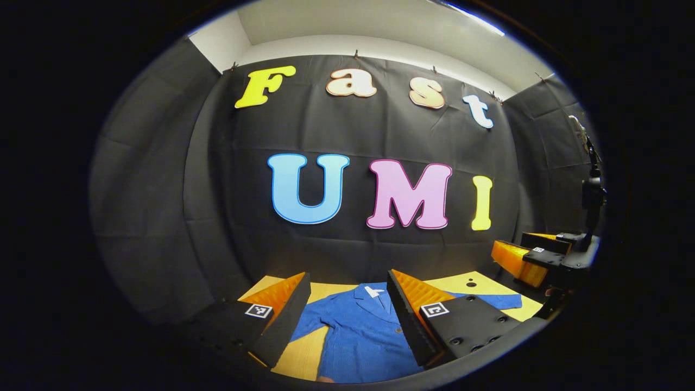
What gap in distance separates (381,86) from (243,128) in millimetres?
694

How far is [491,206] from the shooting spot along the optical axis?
704mm

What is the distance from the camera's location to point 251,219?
0.676 meters

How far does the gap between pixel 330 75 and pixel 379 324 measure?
1190 mm

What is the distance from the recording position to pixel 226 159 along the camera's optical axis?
644mm

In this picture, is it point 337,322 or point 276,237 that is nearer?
point 337,322

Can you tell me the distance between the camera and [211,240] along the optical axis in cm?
63.6

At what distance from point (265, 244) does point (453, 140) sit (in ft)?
3.415

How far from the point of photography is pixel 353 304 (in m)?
0.560

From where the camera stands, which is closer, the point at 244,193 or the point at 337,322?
the point at 337,322

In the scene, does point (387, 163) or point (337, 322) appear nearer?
point (337, 322)

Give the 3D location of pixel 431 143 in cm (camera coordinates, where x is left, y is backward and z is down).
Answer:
(-38.6, -68.4, -29.4)

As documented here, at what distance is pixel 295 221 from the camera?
682 millimetres

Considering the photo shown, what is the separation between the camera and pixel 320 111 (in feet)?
2.157

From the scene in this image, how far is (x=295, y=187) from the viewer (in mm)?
673

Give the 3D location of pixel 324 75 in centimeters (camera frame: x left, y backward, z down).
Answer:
(10.9, -64.2, -70.0)

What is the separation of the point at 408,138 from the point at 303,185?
503 mm

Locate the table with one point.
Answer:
(309, 355)
